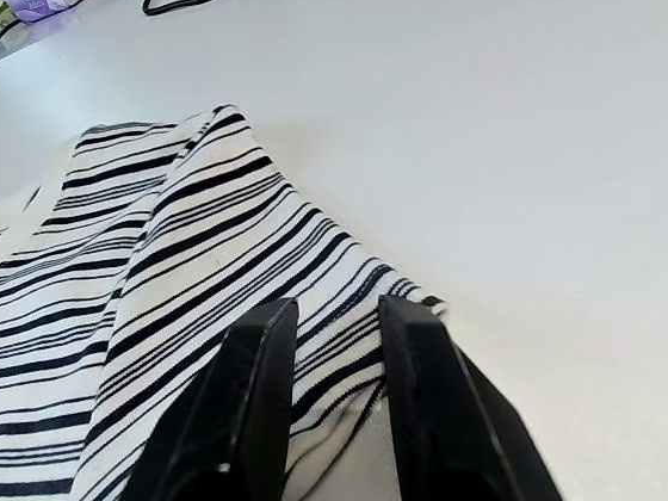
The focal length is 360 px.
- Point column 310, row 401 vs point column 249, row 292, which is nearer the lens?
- Point column 310, row 401.
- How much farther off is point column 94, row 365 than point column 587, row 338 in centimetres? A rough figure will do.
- 3 centimetres.
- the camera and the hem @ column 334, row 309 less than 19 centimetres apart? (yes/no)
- Yes.
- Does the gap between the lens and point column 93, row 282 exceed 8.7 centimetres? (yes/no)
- Yes.
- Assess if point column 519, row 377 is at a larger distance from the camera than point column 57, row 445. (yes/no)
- No.
